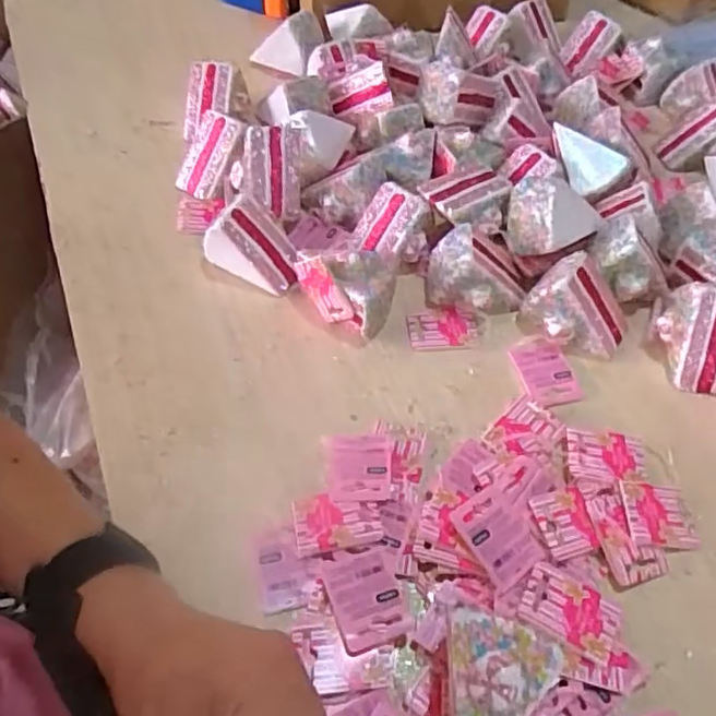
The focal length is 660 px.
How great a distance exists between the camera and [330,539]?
46.6 cm

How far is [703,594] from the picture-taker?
46.5cm

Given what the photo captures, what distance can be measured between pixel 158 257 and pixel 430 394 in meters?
0.312

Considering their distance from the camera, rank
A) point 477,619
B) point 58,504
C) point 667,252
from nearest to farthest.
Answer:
point 58,504, point 477,619, point 667,252

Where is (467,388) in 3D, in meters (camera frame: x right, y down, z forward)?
(0.094, 0.026, 0.562)

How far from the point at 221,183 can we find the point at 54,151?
24.1 centimetres

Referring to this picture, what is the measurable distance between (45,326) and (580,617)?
0.957 m

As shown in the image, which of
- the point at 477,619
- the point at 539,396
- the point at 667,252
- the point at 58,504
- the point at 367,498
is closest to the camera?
the point at 58,504

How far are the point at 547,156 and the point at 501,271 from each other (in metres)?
0.154

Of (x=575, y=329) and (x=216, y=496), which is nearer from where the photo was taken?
(x=216, y=496)

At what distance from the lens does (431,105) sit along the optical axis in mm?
716

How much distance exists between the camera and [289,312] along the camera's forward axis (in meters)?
0.621

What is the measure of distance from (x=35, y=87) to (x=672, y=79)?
2.698ft

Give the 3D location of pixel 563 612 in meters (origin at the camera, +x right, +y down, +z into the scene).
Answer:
(0.136, 0.168, 0.432)

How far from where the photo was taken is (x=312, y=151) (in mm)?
696

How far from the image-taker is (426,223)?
0.634 m

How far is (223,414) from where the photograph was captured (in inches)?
21.63

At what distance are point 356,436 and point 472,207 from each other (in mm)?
250

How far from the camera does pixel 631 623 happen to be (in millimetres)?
447

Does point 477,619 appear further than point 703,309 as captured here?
No

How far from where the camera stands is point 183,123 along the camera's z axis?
30.47 inches

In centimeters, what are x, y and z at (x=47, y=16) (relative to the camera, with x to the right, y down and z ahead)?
(-46.4, -50.9, 97.8)

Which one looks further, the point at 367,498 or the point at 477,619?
the point at 367,498
